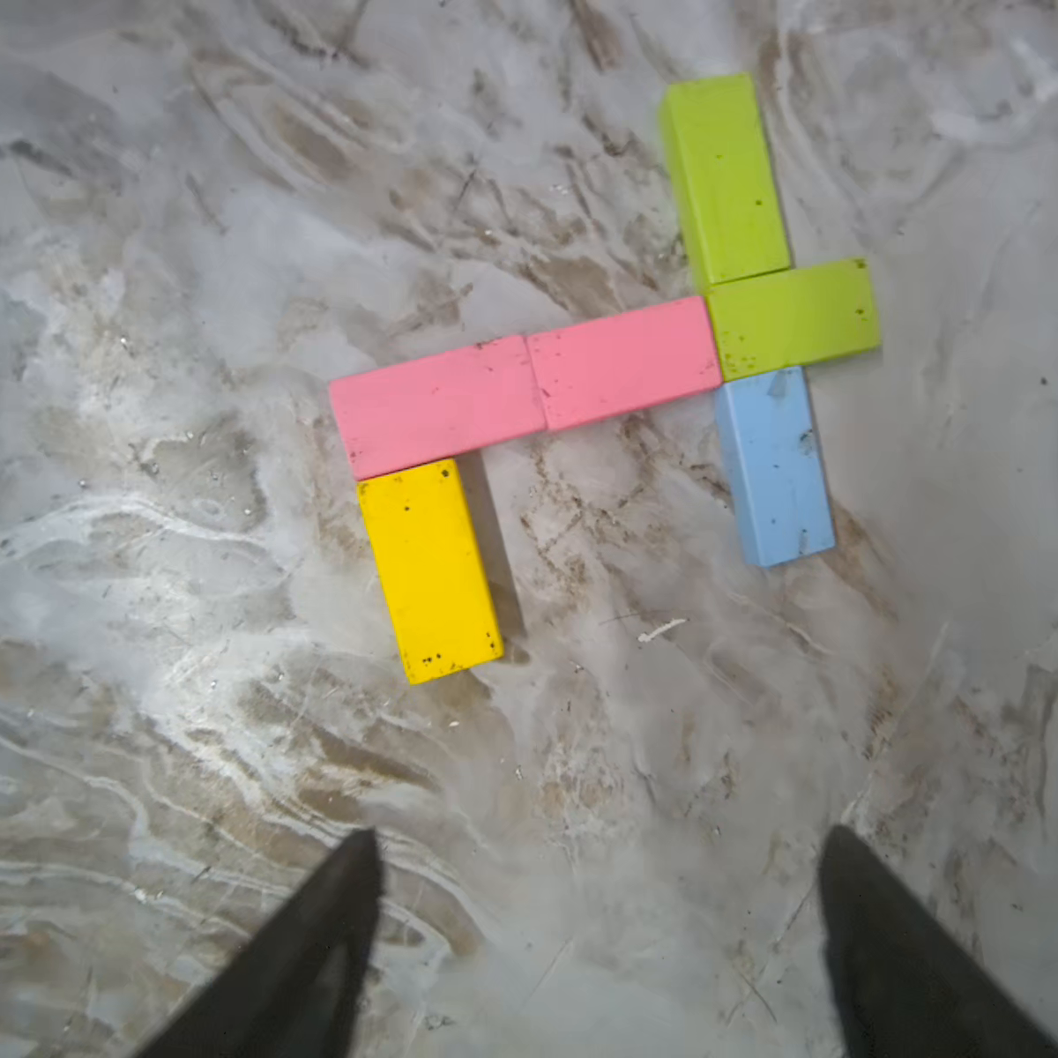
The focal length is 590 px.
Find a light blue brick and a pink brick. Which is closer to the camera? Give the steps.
Light blue brick: pixel (770, 453), depth ≈ 20.2 cm
Pink brick: pixel (441, 406), depth ≈ 18.2 cm
Depths: 18.2 < 20.2
Closer: pink brick
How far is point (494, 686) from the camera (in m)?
0.202
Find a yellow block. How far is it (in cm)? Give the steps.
Pixel: (417, 519)
Endpoints: (382, 584), (480, 558)
Apparent size = √((480 - 382)² + (584 - 558)²) = 101 px
Actual size ≈ 3.0 cm
Distance from the camera = focal length × actual size / apparent size = 590 × 3.0 / 101 = 17.5 cm
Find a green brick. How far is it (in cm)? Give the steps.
Pixel: (711, 119)
Endpoints: (674, 192), (772, 170)
Apparent size = √((772 - 674)² + (192 - 170)²) = 100 px
Actual size ≈ 3.3 cm
Distance from the camera = focal length × actual size / apparent size = 590 × 3.3 / 100 = 19.5 cm
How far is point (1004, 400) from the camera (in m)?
0.235
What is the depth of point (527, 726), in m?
0.205
